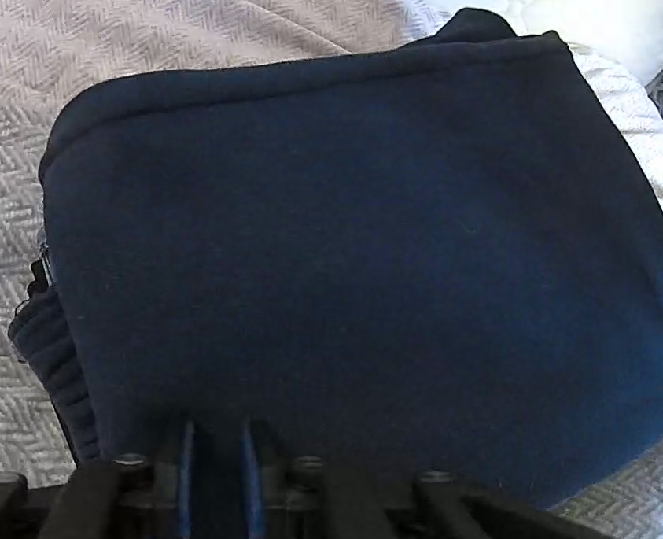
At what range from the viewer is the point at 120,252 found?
0.568 feet

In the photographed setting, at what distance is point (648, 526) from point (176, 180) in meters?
0.326

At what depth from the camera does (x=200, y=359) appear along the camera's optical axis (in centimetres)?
16.5

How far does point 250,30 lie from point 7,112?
17.6cm

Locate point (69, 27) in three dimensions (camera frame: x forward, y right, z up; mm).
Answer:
(347, -173, 170)

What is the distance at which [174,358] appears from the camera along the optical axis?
164mm

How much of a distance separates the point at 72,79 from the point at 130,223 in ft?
0.719

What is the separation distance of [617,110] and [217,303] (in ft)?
1.449

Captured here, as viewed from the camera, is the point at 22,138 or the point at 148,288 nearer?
the point at 148,288

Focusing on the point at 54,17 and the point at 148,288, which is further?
the point at 54,17

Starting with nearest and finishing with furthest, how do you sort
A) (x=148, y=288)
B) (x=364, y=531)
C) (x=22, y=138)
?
1. (x=364, y=531)
2. (x=148, y=288)
3. (x=22, y=138)

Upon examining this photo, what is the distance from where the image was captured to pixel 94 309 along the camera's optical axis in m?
0.169

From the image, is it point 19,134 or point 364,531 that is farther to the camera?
point 19,134

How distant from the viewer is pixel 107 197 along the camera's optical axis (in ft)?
0.582

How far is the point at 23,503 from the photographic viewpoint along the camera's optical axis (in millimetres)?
80

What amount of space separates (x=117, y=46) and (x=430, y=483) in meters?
0.354

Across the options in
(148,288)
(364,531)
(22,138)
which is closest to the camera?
(364,531)

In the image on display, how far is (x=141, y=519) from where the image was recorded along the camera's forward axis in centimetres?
9.5

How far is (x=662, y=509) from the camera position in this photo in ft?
0.982

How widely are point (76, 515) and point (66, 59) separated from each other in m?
0.346

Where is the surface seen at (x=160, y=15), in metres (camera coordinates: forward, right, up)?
(0.370, -0.113, 0.180)

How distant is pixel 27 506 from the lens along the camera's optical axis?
8.0 centimetres

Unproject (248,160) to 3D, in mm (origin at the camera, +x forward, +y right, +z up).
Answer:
(194, -27, 37)
